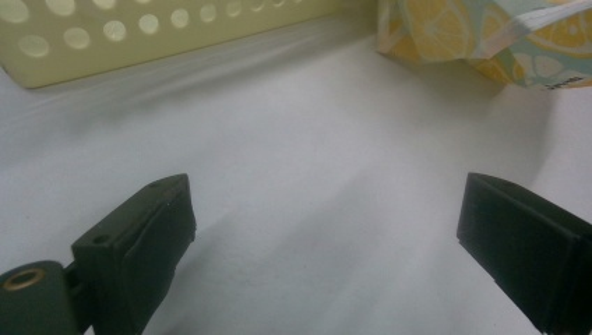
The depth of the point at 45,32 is 4.7 in.
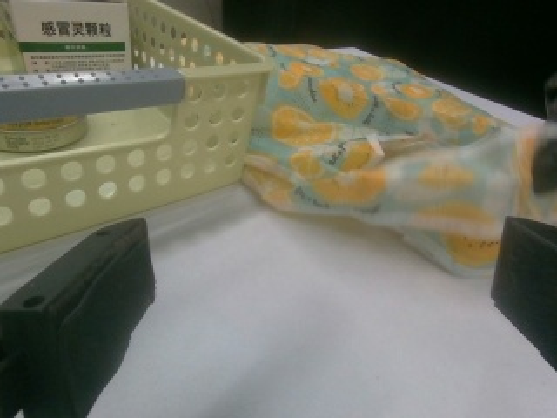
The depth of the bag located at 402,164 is 8.3 in.
